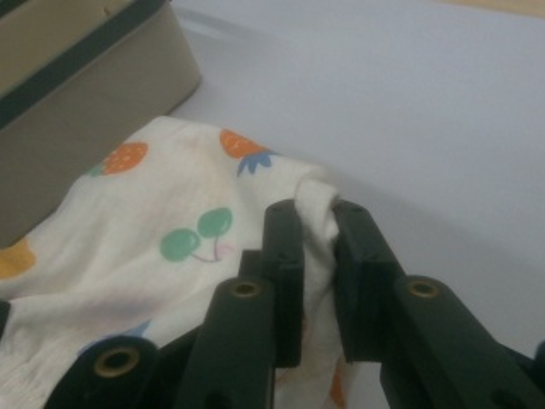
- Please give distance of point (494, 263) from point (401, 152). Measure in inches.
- That's roughly 3.3 inches.
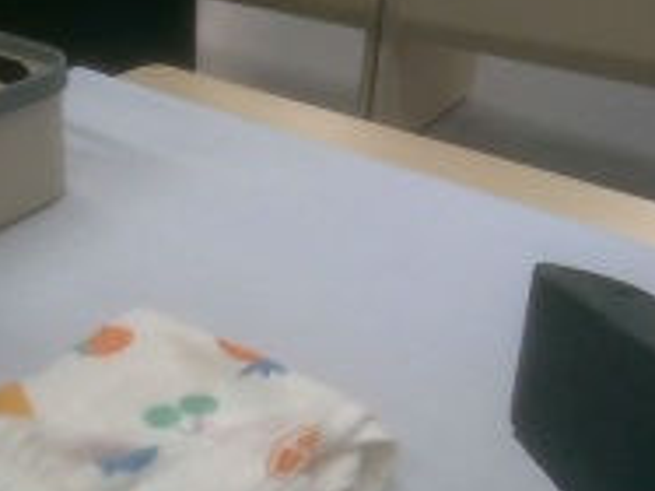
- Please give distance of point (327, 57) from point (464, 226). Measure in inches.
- That's roughly 91.9 inches.
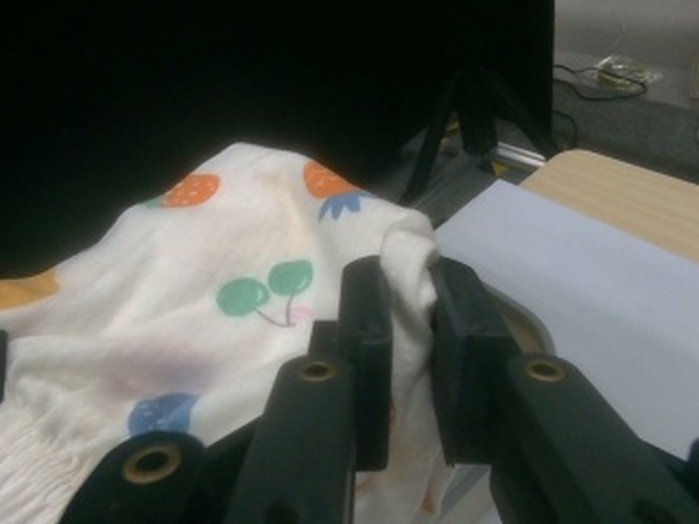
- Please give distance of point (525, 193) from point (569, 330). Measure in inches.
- That's roughly 5.9 inches.
